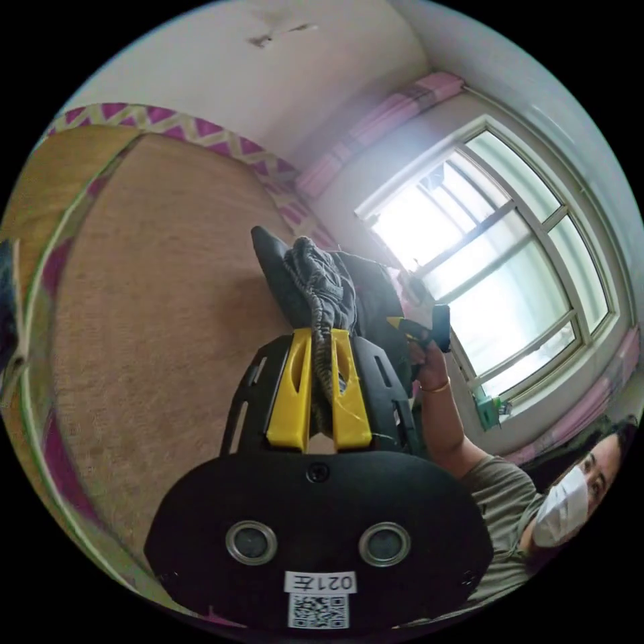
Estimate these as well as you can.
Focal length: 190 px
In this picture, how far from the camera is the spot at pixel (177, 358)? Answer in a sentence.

From the lens, the spot at pixel (177, 358) is about 10.7 inches away.

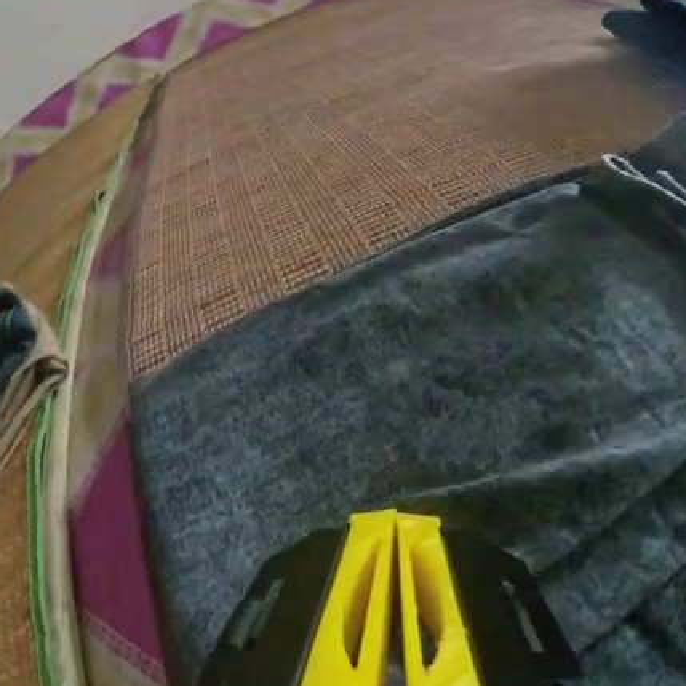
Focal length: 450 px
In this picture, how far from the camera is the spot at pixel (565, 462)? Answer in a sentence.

From the lens, the spot at pixel (565, 462) is about 7.6 inches away.

